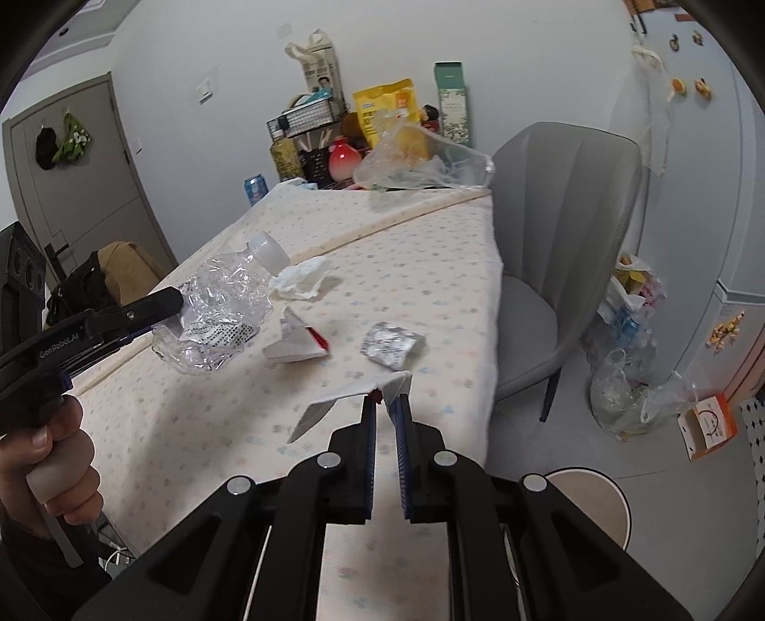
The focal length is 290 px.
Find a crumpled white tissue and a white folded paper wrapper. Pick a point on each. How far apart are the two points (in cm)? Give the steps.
Crumpled white tissue: at (299, 276), depth: about 32.9 cm
White folded paper wrapper: at (320, 409), depth: about 15.1 cm
Difference in the image plane: about 12.1 cm
Depth difference = 32.9 - 15.1 = 17.8 cm
Distance = sqrt(difference in the image plane^2 + depth difference^2) = sqrt(12.1^2 + 17.8^2) = 21.5 cm
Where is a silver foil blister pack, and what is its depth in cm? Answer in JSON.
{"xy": [392, 344], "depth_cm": 22.7}
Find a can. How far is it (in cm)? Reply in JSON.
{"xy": [254, 187], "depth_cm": 72.4}
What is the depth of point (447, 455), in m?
0.077
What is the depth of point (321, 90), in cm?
72.6
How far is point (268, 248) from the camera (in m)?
0.181
